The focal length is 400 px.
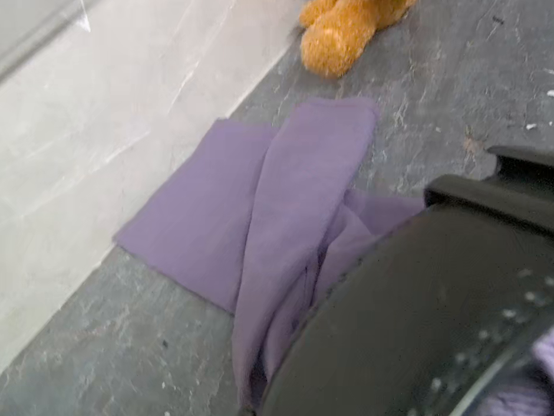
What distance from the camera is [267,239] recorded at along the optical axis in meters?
0.39

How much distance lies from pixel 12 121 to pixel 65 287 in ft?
0.65

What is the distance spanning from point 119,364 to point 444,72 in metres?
0.48

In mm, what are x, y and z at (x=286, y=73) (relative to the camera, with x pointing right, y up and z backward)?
(15, 192, -609)

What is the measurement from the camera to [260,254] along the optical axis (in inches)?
14.87

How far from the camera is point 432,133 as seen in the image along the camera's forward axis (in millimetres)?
434

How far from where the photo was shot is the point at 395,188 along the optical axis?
1.330 feet

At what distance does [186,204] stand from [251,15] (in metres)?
0.30

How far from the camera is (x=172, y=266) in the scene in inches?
17.50

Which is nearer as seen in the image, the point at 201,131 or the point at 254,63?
the point at 201,131

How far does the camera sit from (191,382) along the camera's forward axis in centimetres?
36.0

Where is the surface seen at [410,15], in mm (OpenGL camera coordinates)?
(195, 262, -580)

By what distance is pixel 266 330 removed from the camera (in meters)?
0.33

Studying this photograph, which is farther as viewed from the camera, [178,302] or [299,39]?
[299,39]

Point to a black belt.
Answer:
(388, 334)

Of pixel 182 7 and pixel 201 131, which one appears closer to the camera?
pixel 182 7

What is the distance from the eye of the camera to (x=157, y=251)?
1.533 ft

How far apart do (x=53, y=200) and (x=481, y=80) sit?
514 mm
